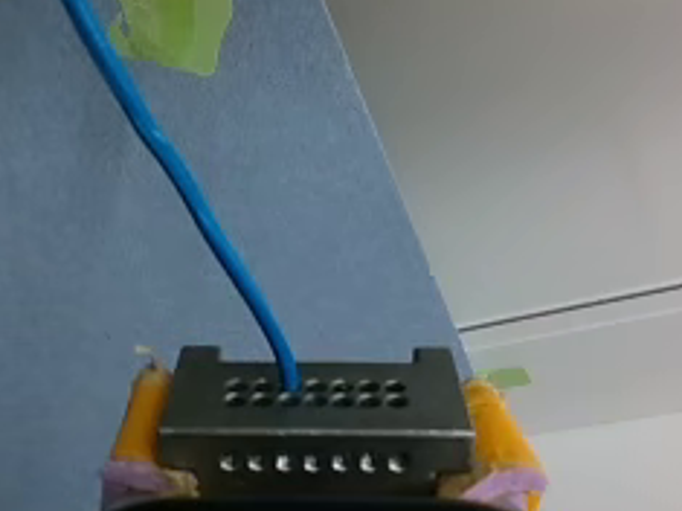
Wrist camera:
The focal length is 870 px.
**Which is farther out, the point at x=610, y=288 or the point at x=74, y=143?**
The point at x=610, y=288

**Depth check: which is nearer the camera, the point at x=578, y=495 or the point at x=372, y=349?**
The point at x=372, y=349

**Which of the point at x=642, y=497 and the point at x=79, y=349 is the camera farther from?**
The point at x=642, y=497

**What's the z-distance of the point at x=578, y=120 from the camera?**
76.5 cm

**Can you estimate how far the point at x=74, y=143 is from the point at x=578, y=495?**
66.5 cm

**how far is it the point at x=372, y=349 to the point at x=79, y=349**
24.1 cm

